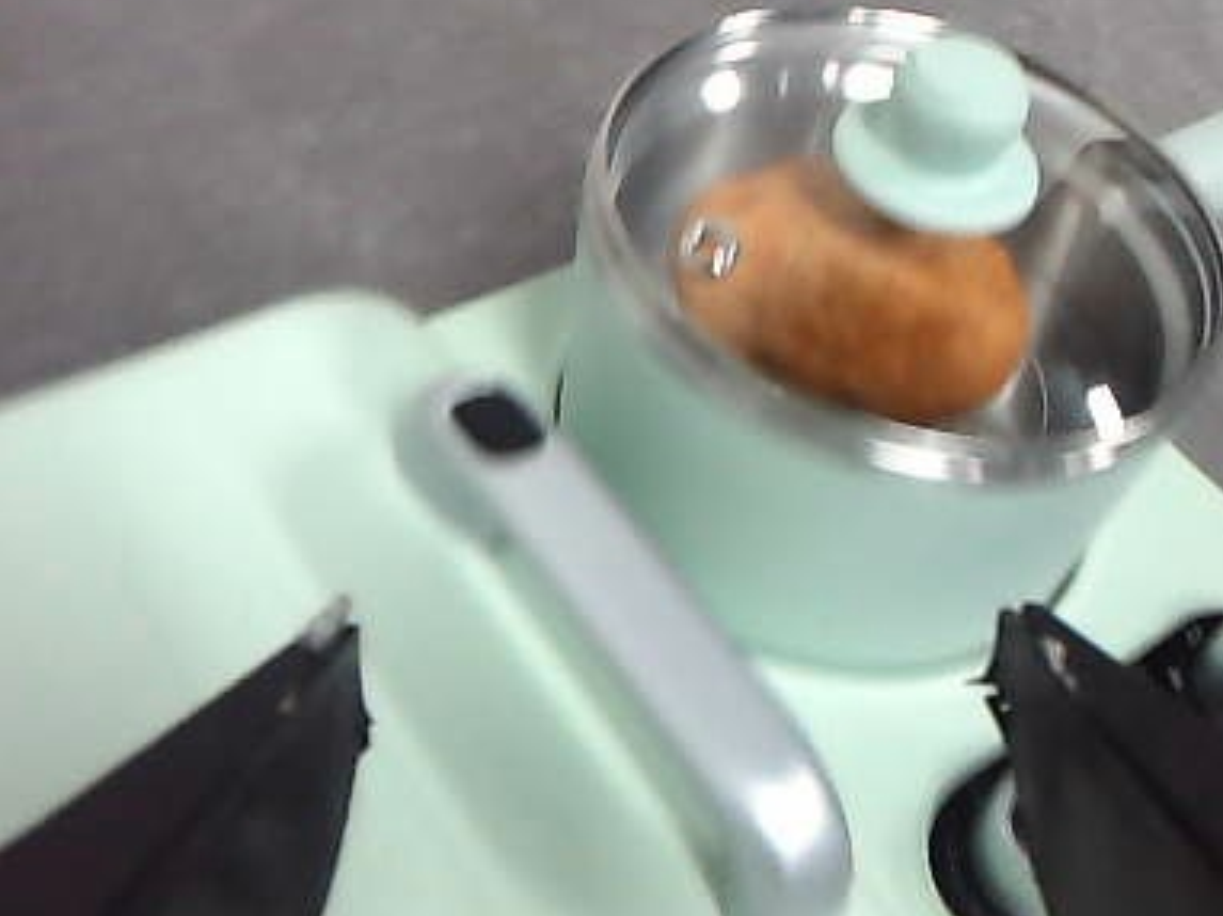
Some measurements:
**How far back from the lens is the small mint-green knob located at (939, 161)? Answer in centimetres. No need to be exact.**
33 cm

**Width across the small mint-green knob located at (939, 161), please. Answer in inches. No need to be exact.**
2 in

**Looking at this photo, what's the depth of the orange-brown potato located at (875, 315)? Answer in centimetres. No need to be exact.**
35 cm

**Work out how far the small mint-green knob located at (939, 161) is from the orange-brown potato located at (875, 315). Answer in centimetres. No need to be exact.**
4 cm

